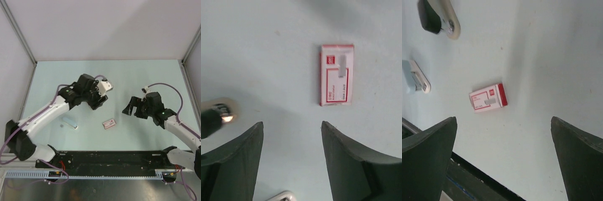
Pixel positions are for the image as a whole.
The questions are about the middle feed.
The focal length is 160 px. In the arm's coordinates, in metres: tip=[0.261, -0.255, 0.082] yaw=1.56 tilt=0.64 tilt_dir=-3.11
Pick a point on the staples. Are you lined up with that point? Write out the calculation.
Staples: at (341, 67)
Going straight down, the gripper lands at: (296, 101)
Error right in the image ≈ 0.057 m
Error up in the image ≈ 0.046 m
Image right, in the arm's axes = (cos(yaw), sin(yaw)) = (cos(1.56), sin(1.56)) = (0.011, 1.000)
Image up, in the arm's axes = (-sin(yaw), cos(yaw)) = (-1.000, 0.011)
Move = error right × image right + error up × image up = 0.057 × (0.011, 1.000) + 0.046 × (-1.000, 0.011) = (-0.045, 0.058) m
New position = tip + move = (0.261, -0.255) + (-0.045, 0.058) = (0.216, -0.197) m
Distance to move = √((-0.045)² + 0.058²) = 0.073 m
Lined up (within 0.02 m)? 0.073 ≥ 0.02, so no
